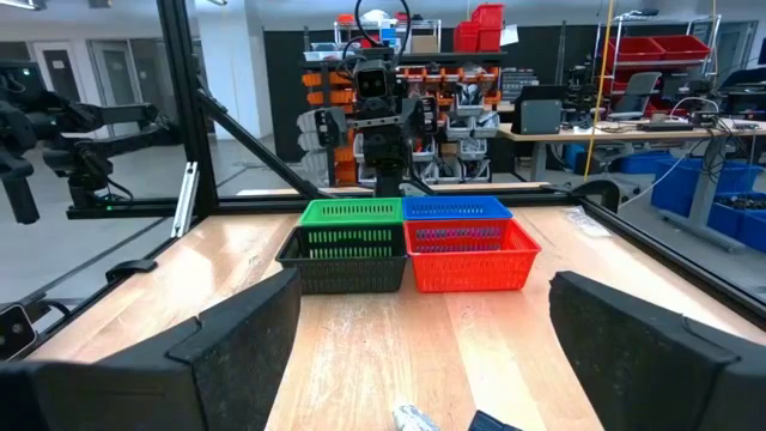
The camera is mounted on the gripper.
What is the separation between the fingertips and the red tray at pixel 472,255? roughly 332 mm
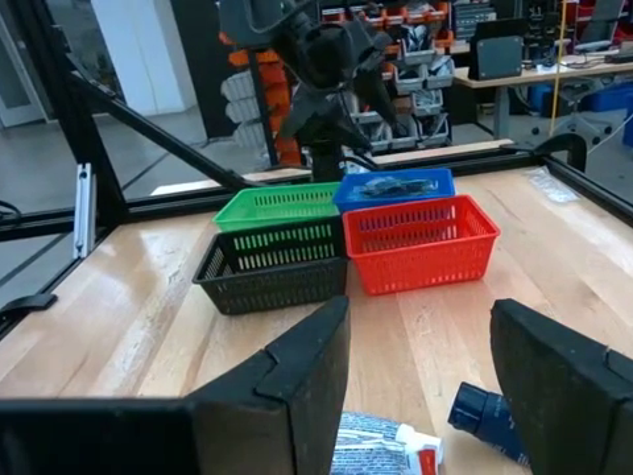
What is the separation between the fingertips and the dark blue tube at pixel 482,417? roughly 184 mm
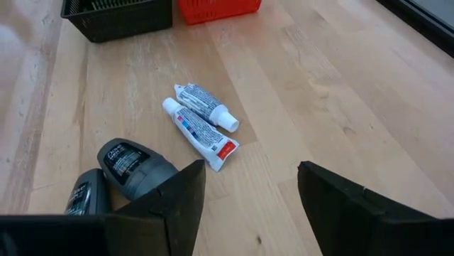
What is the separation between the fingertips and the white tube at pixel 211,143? roughly 126 mm
